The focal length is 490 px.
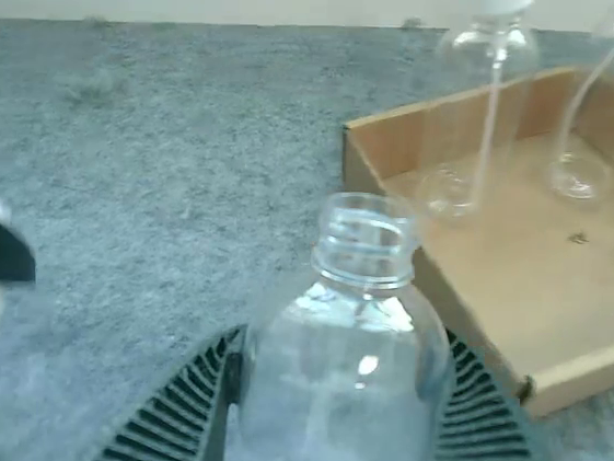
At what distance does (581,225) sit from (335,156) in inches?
5.42

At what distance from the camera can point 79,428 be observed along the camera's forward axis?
195mm

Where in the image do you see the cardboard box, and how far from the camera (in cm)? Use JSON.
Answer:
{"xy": [381, 142], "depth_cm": 25.9}

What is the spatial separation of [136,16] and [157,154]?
19.0 cm

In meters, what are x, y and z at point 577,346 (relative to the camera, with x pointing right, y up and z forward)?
(0.113, -0.049, 0.207)

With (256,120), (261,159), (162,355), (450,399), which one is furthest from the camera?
(256,120)

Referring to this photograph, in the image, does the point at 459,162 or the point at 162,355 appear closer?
the point at 162,355

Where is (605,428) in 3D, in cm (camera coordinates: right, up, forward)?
(11.3, -7.5, 18.5)

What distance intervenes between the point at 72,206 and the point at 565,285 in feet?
0.851

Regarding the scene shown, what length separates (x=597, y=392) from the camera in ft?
0.620

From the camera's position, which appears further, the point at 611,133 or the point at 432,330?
the point at 611,133

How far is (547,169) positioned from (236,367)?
236mm

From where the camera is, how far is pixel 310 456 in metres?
0.103

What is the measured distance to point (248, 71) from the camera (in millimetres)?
368

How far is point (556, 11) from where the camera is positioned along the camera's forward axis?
0.377 meters

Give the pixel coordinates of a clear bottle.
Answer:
(363, 246)

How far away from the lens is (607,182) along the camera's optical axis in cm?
27.2

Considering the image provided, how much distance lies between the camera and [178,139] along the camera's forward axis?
1.038ft

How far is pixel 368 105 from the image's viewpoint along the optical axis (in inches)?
13.12
